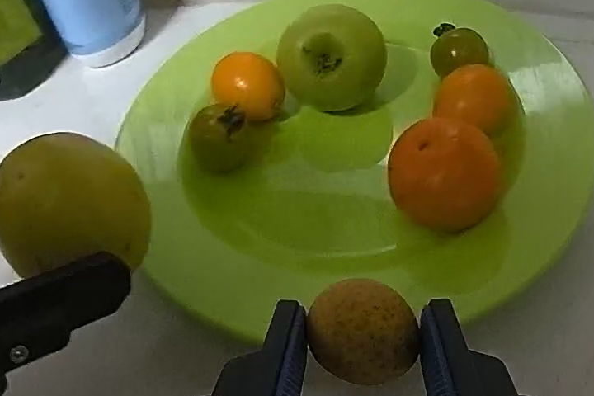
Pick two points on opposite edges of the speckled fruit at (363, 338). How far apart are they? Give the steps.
True size: about 2.5 cm
Edges: (363, 279), (363, 384)
Apparent size = 384 - 279 = 105 px
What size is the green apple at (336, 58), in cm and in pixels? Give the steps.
True size: about 4.9 cm
Edges: (281, 37), (382, 77)
Apparent size = sqrt((382 - 281)^2 + (77 - 37)^2) = 109 px
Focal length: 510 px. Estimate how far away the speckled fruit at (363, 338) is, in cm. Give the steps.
Distance = focal length * true size / apparent size = 510 * 2.5 / 105 = 12.1 cm
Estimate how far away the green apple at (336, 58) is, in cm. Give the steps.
Distance = focal length * true size / apparent size = 510 * 4.9 / 109 = 22.9 cm
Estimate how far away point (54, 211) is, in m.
0.11
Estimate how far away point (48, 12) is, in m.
0.29
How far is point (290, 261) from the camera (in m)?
0.19
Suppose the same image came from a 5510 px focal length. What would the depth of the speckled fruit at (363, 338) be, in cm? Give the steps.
Distance = focal length * true size / apparent size = 5510 * 2.5 / 105 = 131.2 cm
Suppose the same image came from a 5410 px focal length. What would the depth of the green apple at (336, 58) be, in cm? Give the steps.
Distance = focal length * true size / apparent size = 5410 * 4.9 / 109 = 243.2 cm
